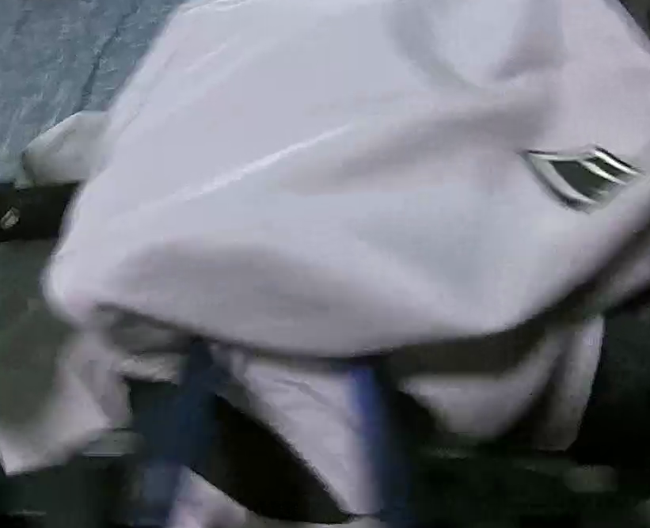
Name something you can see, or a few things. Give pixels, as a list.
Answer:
- jacket (398, 160)

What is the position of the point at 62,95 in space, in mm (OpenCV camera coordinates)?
(-162, -104, 259)

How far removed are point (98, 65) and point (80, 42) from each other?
4.2 centimetres

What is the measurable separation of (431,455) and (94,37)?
33.1cm

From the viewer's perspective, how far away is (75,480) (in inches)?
2.60

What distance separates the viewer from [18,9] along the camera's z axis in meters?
0.324

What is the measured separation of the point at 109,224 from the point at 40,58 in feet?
0.913

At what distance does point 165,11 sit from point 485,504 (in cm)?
33.5

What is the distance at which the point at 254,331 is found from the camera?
0.098m

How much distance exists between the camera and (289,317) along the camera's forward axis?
99mm

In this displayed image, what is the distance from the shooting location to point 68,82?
265 mm

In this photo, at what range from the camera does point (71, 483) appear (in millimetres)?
65

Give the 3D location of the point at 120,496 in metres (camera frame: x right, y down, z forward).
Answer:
(-0.030, 0.037, 0.065)

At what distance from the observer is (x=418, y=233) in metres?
0.100

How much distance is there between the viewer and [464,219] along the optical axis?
0.335ft
